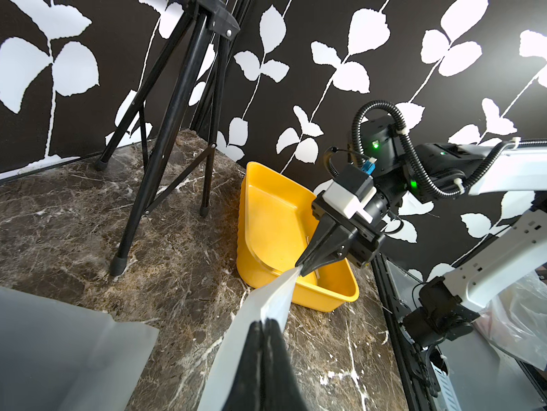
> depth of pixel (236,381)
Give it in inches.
~2.6 inches
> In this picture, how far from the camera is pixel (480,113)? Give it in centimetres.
~63.8 centimetres
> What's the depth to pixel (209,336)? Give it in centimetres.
~31.1 centimetres
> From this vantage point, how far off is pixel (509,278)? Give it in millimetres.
~417 millimetres
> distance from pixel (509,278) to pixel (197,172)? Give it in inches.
~25.5 inches
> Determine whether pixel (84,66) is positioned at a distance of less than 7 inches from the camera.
No
